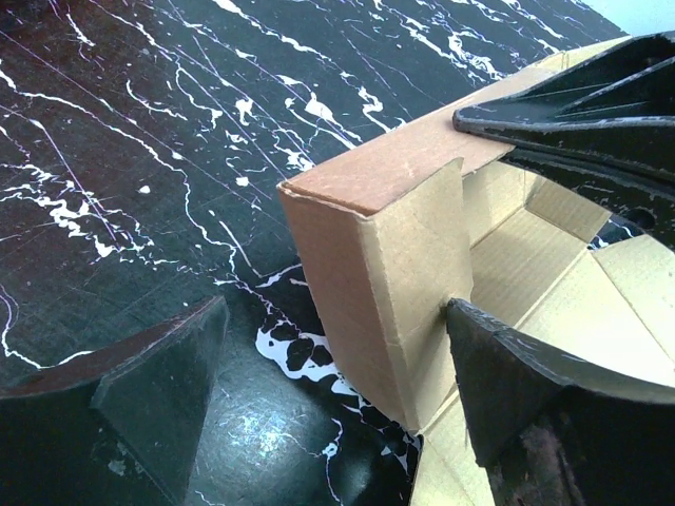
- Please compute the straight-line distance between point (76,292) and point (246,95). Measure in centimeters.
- 15.0 cm
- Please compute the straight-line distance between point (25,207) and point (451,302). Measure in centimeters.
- 18.6 cm
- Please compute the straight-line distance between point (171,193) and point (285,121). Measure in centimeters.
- 8.6 cm
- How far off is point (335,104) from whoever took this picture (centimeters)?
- 27.3 cm
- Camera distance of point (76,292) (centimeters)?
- 17.0 cm
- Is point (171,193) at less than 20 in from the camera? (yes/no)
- yes
